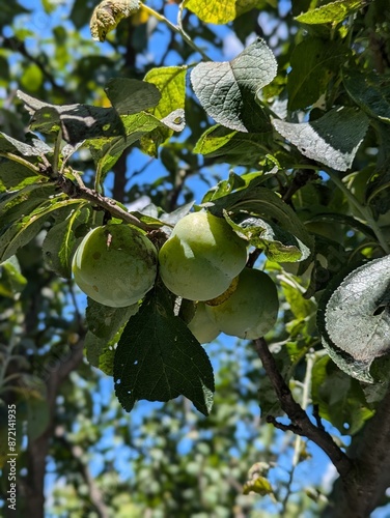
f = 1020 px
Estimate how far from the lens the surface at (369, 238) is. Answer in meters. Roughly is fine. Answer: about 0.53 meters
What's the camera's distance to the tree branch at (300, 413), in meters? Roughly is fine. Answer: about 0.54 meters
Compute the depth of the green leaf at (161, 358) in camera coordinates. Answer in meters. Roughly is fine. Answer: about 0.49 meters
